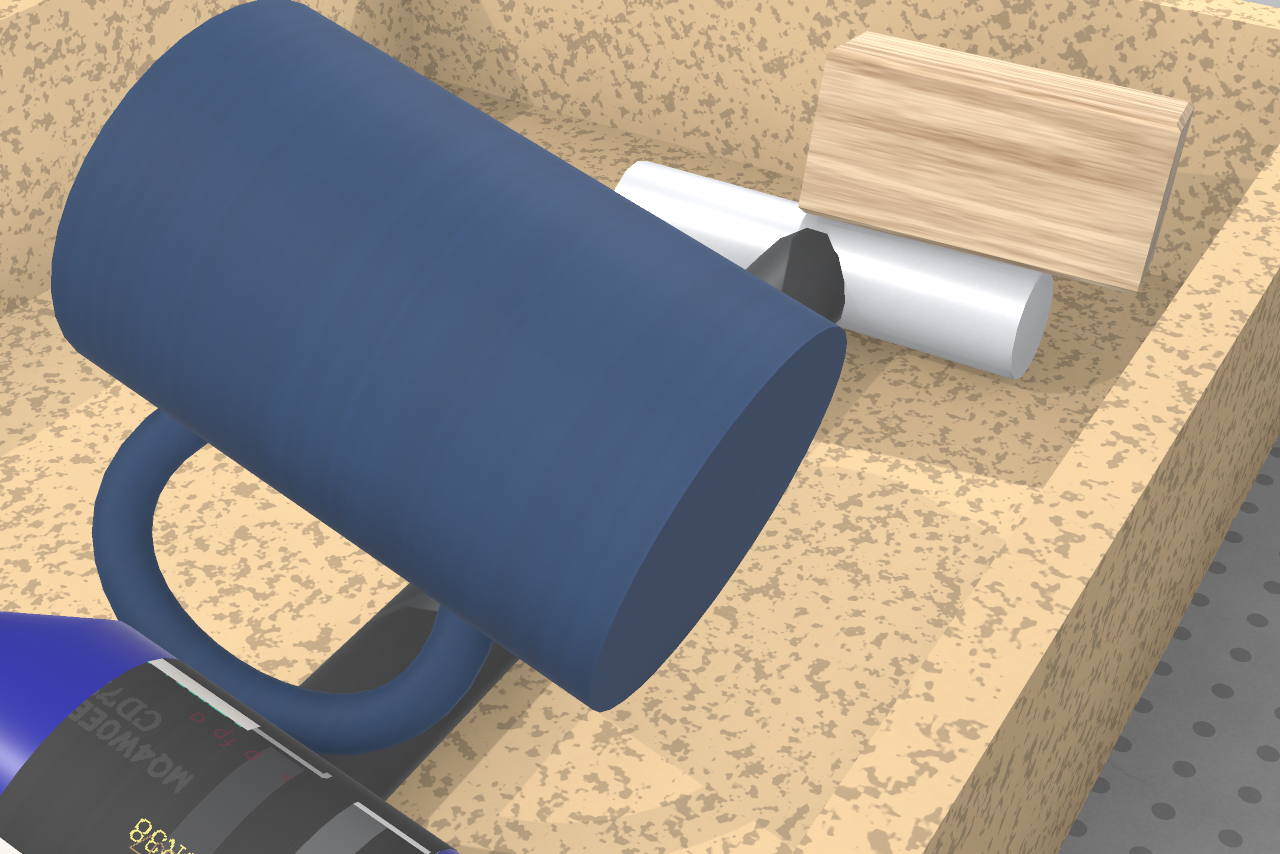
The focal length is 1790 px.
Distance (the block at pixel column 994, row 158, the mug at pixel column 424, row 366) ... 19.8cm
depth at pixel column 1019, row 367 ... 42.6cm
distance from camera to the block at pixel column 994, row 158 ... 41.3cm
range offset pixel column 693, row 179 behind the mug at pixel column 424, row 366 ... 19.7cm
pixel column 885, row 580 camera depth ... 36.8cm
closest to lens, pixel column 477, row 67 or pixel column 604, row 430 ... pixel column 604, row 430
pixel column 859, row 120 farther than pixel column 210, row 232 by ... 15.3cm
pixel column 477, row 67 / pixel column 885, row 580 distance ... 25.7cm
